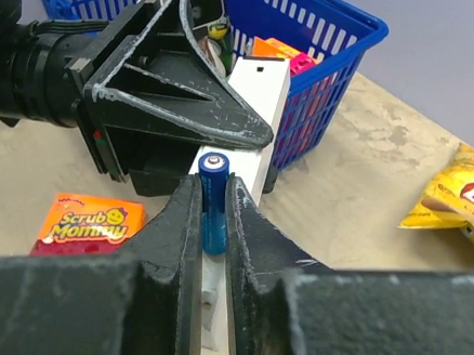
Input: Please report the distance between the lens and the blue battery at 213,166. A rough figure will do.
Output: 15 cm
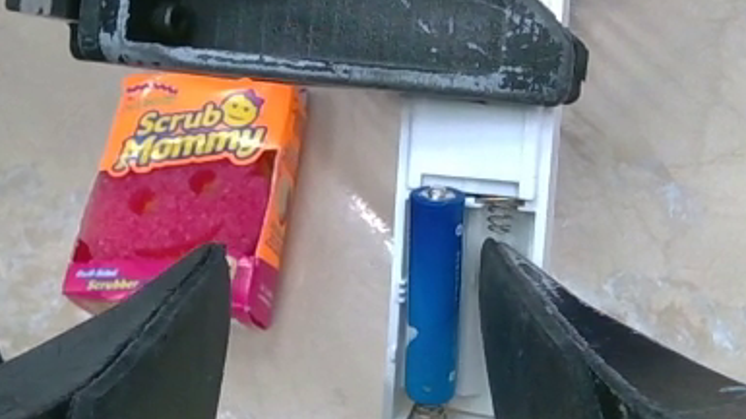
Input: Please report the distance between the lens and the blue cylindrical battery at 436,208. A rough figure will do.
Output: 14 cm
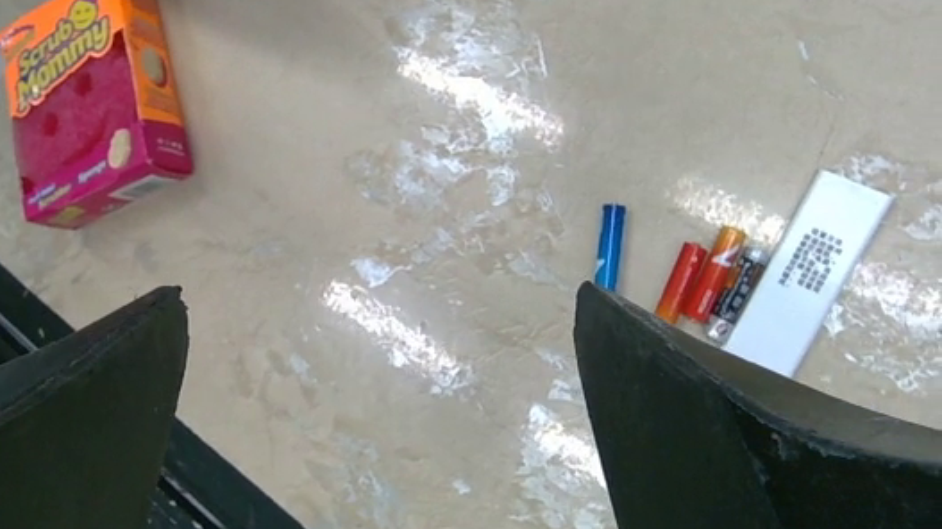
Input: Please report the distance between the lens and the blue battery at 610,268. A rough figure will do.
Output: 32 cm
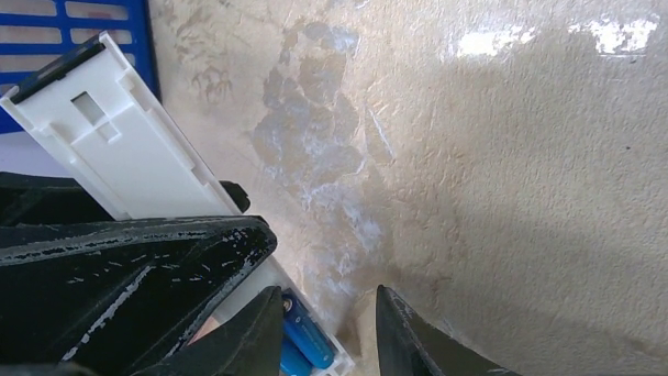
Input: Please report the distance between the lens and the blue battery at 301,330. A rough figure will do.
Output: 16 cm
